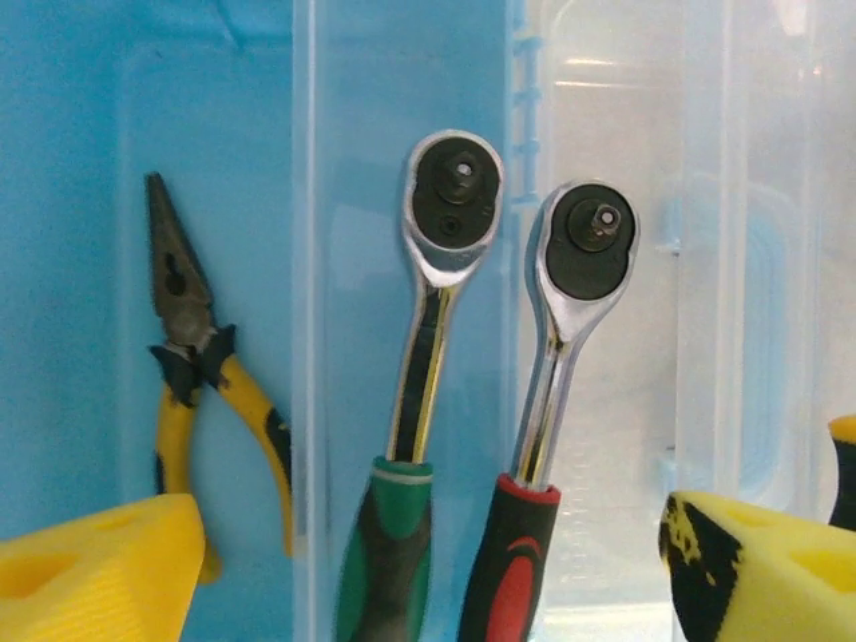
Suppose a pointer is wrongly resting on the green-handled ratchet at (428, 401) instead of the yellow-handled pliers at (178, 413). To fix it, should it slide left or right in the picture?
=> left
If a sheet were pulled sideways across the picture so it covered the yellow-handled pliers at (178, 413) before the red-handled ratchet at (551, 401), which side would it come from, right or left?
=> left
If the green-handled ratchet at (428, 401) and the yellow-handled pliers at (178, 413) swapped places, would the green-handled ratchet at (428, 401) look bigger to the camera afterward?
=> no
Suppose the green-handled ratchet at (428, 401) and the yellow-handled pliers at (178, 413) were aligned directly in front of the lens, one behind the other. Which would hide the other, the green-handled ratchet at (428, 401) or the yellow-handled pliers at (178, 413)?
=> the green-handled ratchet
